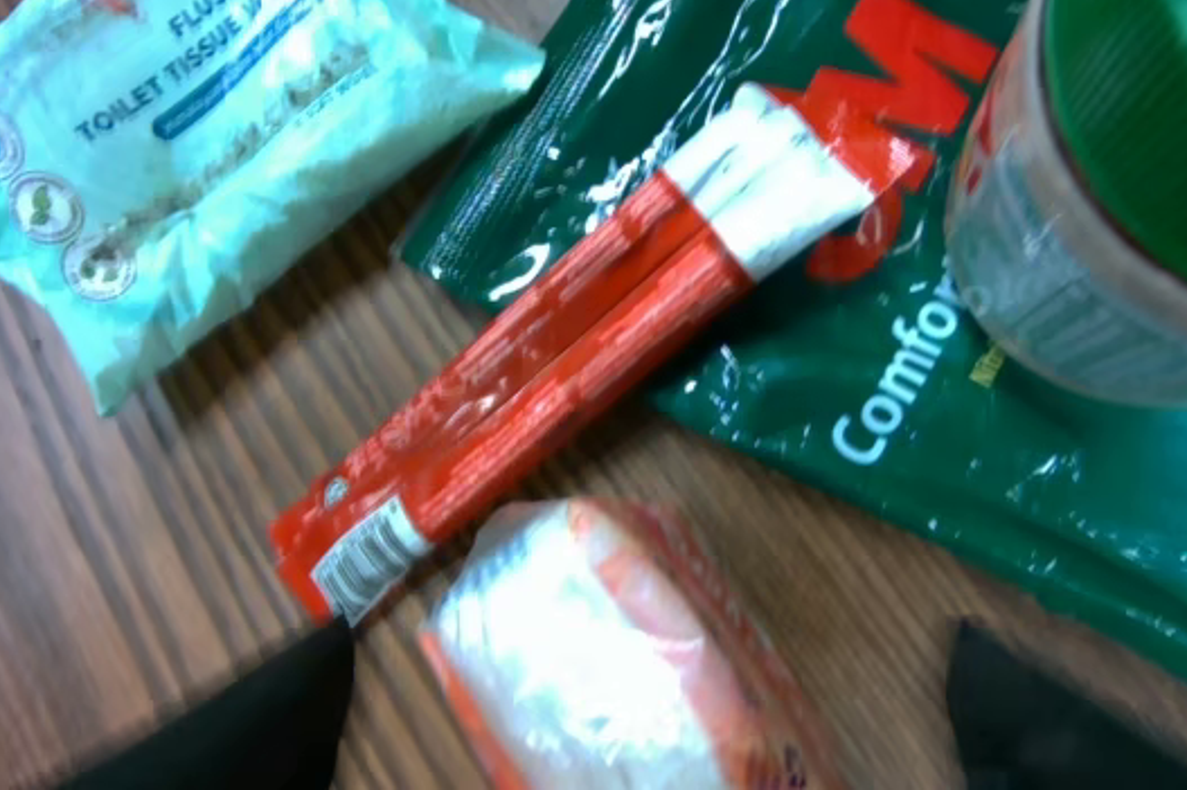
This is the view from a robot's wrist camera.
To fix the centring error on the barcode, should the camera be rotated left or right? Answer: left
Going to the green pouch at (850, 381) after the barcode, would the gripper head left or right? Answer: right
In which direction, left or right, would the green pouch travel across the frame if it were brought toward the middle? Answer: left
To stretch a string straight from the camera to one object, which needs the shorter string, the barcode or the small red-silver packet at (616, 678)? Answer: the small red-silver packet
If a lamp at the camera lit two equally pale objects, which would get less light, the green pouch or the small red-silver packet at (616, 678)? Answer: the green pouch
